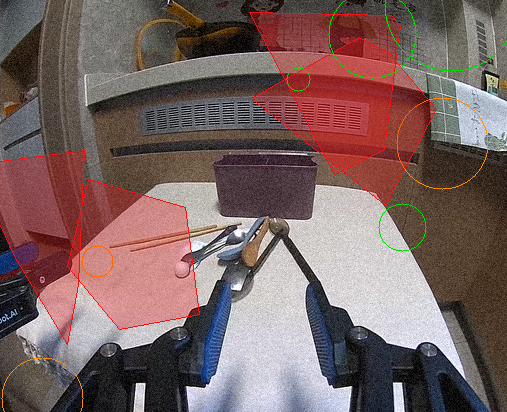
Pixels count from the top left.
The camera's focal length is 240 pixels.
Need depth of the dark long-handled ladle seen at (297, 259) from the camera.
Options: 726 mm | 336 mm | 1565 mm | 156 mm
336 mm
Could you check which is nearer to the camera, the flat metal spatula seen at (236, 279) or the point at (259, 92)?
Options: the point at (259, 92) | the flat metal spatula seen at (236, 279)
the flat metal spatula seen at (236, 279)
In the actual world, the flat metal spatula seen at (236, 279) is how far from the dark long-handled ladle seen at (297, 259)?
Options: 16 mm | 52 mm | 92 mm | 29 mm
92 mm
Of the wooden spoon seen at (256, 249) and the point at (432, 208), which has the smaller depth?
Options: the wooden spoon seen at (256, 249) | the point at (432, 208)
the wooden spoon seen at (256, 249)
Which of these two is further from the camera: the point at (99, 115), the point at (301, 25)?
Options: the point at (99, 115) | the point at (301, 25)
the point at (301, 25)
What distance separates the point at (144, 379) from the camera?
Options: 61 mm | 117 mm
61 mm
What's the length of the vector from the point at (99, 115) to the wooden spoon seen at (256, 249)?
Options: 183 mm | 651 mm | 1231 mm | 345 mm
651 mm
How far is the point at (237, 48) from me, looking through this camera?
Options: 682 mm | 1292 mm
682 mm
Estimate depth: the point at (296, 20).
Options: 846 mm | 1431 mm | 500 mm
846 mm
